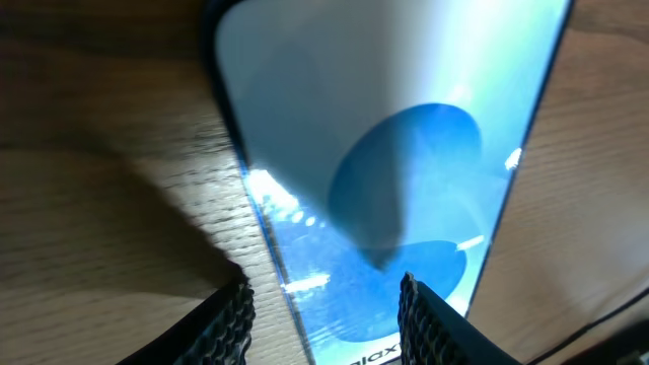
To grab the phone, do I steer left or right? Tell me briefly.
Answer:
From what I can see, right.
